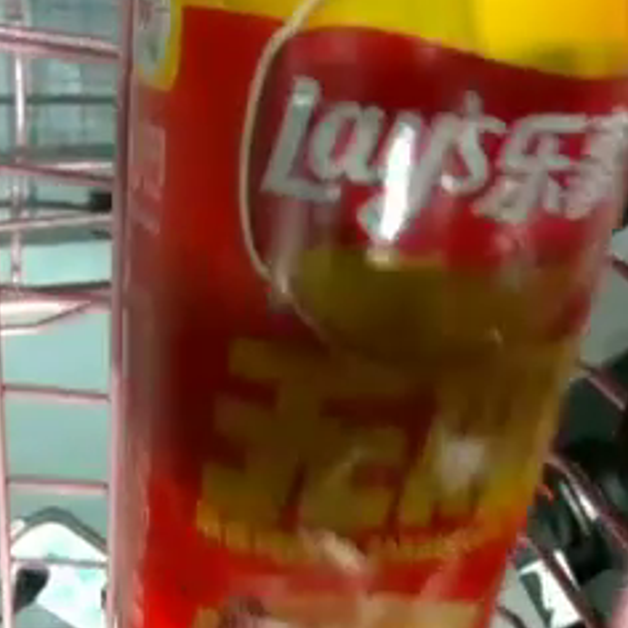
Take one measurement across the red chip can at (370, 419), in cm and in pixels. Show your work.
Real size ~ 5.9 cm
Edge pixels: (136, 401), (552, 434)
Size in the image = sqrt((552 - 136)**2 + (434 - 401)**2) = 417 px
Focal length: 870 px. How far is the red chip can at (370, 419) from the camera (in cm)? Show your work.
Depth = focal length * real size / size in the image = 870 * 5.9 / 417 = 12.3 cm
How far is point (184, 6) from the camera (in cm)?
9.6
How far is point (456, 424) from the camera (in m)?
0.11
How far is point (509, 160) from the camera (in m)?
0.10
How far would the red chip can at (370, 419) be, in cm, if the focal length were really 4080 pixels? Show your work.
Depth = focal length * real size / size in the image = 4080 * 5.9 / 417 = 57.7 cm
